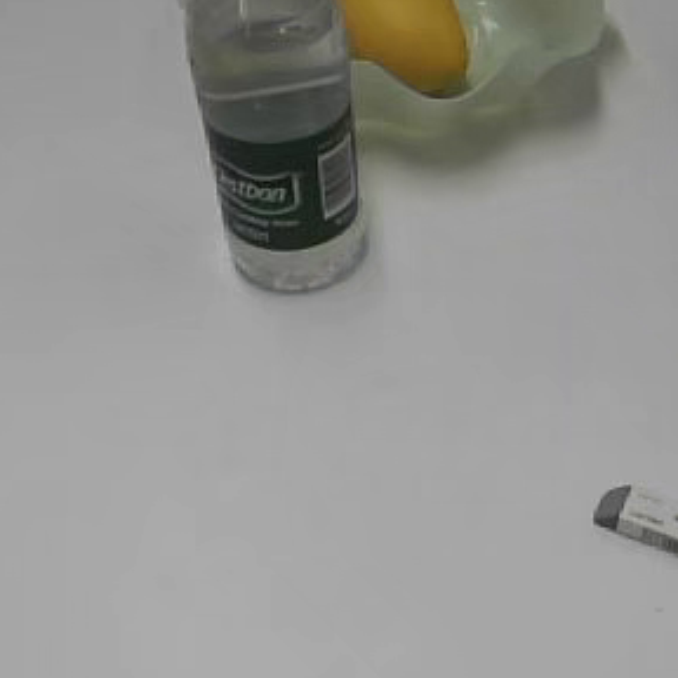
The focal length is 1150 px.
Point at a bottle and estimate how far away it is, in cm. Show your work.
Location: (267, 41)
Edges: (206, 126), (352, 110)
Size in the image = √((352 - 206)² + (126 - 110)²) = 147 px
Actual size ≈ 5.5 cm
Distance from the camera = focal length · actual size / size in the image = 1150 · 5.5 / 147 = 43.0 cm
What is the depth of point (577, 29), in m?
0.555
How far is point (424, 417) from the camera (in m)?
0.447
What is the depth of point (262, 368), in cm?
46.5
